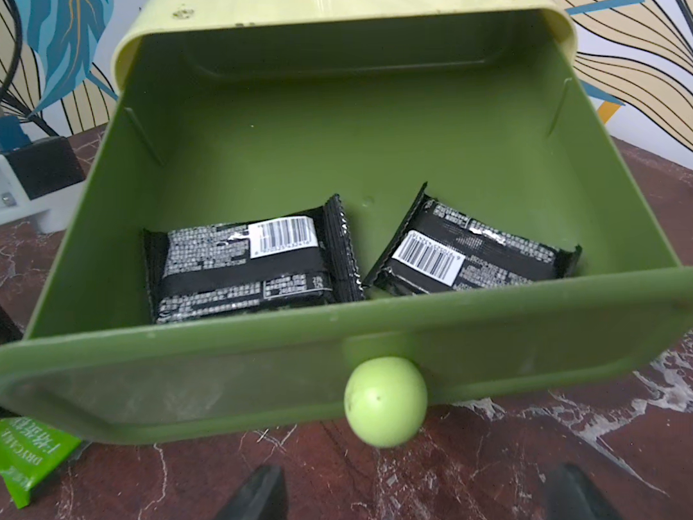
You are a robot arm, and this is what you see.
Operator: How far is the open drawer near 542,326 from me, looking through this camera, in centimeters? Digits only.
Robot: 11.3
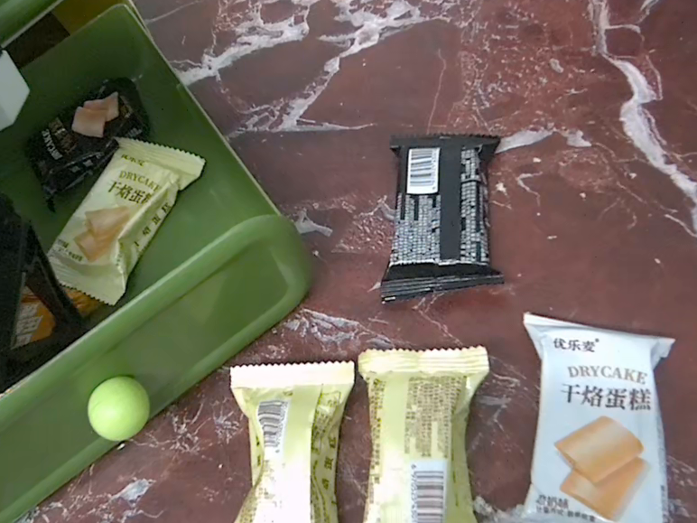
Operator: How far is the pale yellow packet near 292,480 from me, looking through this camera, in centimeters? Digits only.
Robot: 23.1
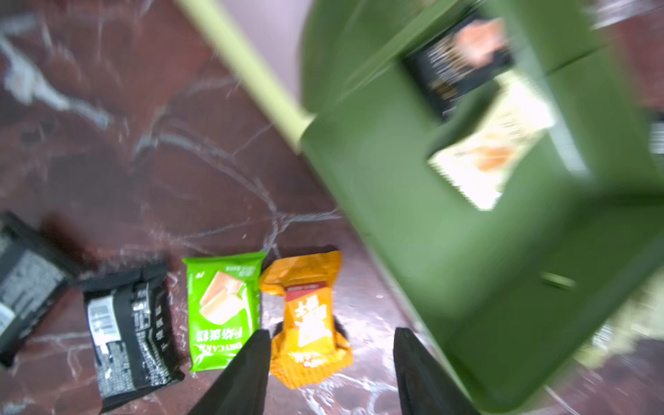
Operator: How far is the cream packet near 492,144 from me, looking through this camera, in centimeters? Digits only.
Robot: 16.8
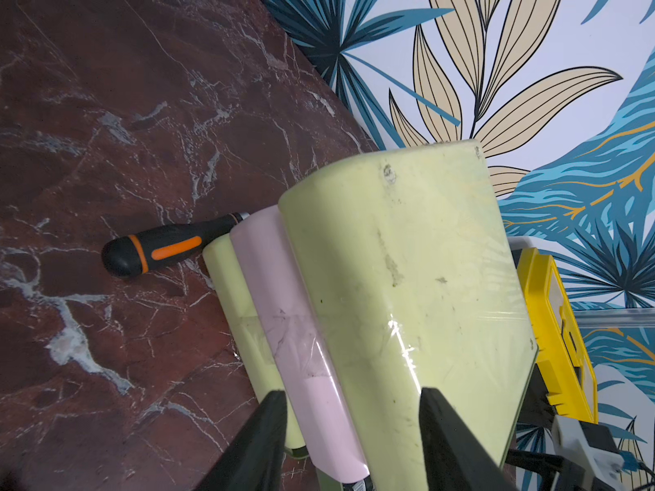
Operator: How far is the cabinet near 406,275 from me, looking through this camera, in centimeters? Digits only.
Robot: 13.6
